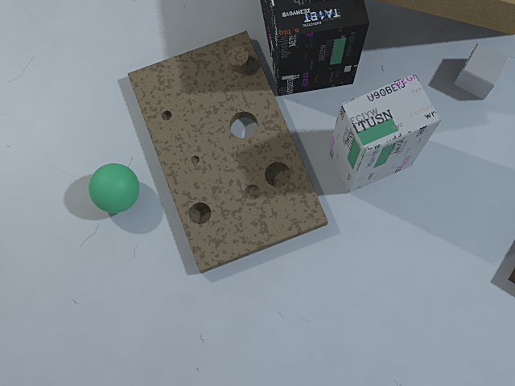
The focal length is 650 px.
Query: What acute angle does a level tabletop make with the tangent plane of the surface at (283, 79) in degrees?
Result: 90 deg.
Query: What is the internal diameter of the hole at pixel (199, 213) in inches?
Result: 0.7 inches.
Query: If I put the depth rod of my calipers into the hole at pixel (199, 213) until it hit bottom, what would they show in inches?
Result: 0.4 inches.
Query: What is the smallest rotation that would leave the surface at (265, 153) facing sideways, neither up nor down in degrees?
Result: 90 deg.
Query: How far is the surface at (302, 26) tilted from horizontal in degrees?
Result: 0 deg.
